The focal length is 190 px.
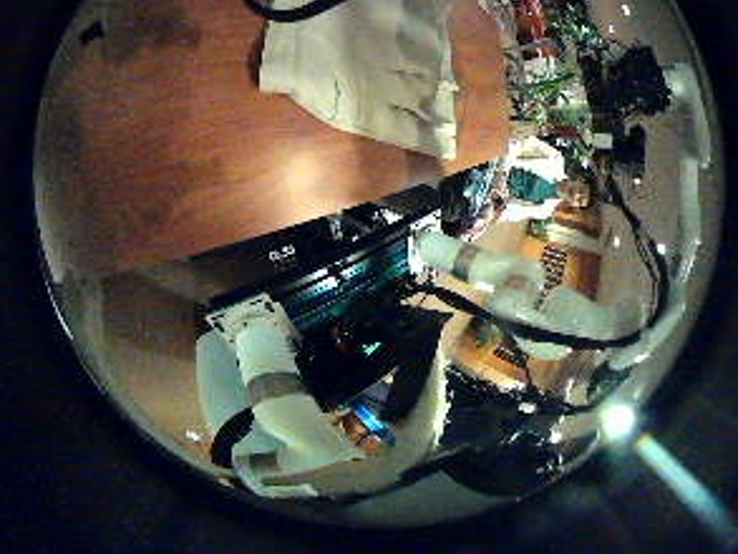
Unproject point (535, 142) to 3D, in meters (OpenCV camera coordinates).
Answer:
(1.002, -0.650, 0.673)

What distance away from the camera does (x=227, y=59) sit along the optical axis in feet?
0.26

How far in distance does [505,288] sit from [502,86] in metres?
0.73

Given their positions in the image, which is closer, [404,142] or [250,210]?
[250,210]

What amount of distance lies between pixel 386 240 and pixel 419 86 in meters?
0.33

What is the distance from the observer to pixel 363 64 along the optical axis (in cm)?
13.9

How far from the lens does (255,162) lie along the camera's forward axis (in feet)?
0.58

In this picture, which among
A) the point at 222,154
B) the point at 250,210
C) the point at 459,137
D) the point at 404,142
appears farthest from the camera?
the point at 459,137

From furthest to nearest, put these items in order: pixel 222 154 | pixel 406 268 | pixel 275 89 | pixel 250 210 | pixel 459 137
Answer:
pixel 406 268, pixel 459 137, pixel 250 210, pixel 222 154, pixel 275 89

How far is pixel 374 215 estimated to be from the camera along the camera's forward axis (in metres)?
0.45

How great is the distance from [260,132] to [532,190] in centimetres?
133.6

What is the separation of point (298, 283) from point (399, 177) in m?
0.27

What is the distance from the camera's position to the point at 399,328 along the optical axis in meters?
0.43

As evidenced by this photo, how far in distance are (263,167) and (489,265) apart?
0.44 metres

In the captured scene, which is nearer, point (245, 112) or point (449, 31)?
point (245, 112)

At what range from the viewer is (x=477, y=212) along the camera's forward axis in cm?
81.6

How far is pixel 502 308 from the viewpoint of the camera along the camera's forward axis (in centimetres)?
31.9

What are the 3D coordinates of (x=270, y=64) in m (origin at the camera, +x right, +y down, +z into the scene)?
(-0.107, -0.189, 0.091)

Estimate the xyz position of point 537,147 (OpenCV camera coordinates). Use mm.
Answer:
(1008, -614, 676)

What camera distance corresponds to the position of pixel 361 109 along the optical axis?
0.602 ft

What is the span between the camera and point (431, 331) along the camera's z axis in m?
0.44

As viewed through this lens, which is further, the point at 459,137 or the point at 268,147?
the point at 459,137

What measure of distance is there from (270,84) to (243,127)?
61 millimetres
